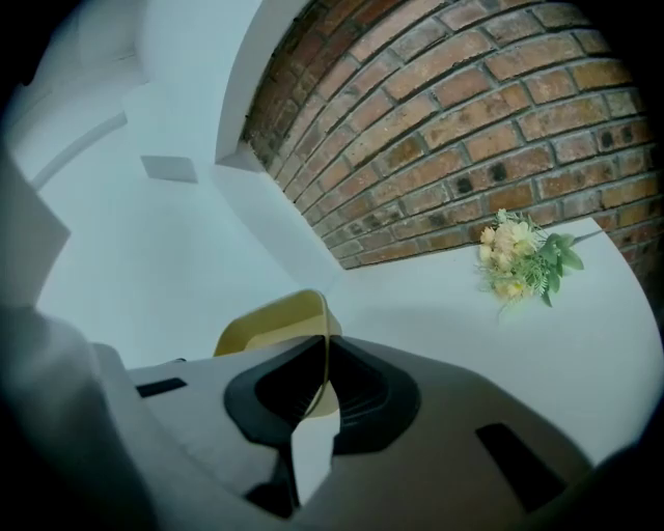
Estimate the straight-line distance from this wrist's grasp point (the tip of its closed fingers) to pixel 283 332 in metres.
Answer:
0.08

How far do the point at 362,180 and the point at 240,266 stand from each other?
0.54m

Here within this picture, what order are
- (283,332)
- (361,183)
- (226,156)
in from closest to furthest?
1. (283,332)
2. (361,183)
3. (226,156)

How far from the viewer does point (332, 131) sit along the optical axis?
1.076 ft

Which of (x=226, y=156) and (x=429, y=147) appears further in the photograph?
(x=226, y=156)

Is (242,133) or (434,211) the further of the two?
(242,133)

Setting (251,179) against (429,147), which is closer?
(429,147)

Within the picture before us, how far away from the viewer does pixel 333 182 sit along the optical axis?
431mm

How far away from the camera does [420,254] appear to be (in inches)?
16.53

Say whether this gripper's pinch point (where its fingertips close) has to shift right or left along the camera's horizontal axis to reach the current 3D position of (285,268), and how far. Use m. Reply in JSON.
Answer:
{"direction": "left", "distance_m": 0.159}

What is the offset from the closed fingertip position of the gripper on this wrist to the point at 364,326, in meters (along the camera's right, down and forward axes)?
(0.088, 0.103, 0.255)

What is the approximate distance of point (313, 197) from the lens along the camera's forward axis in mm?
513

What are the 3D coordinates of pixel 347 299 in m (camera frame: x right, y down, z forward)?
(0.052, 0.122, 0.503)

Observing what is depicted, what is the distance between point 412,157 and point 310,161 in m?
0.29

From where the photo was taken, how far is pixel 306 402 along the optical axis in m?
0.08

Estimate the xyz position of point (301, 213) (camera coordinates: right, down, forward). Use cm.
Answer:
(-11.8, -19.4, 60.0)

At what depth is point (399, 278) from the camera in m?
0.41

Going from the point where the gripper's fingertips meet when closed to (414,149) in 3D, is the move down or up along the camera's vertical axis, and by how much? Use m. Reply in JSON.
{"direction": "up", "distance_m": 0.289}

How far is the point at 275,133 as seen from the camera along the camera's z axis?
40.8 centimetres

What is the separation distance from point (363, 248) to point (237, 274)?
1.635ft

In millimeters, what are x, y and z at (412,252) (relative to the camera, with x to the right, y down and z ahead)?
(240, -28, 433)

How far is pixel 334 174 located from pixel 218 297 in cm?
59.3

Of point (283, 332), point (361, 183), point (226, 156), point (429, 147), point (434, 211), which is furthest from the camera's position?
point (226, 156)

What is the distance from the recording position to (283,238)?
22.37 inches

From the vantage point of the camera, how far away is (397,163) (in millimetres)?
304

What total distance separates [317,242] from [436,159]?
489mm

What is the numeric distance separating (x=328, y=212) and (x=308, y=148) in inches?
8.23
